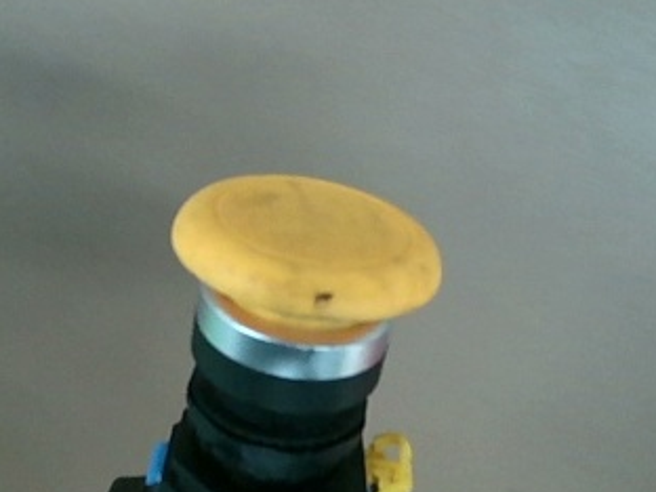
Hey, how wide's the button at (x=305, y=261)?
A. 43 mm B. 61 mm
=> A
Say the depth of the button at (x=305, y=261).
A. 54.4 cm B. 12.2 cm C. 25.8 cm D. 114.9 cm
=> B
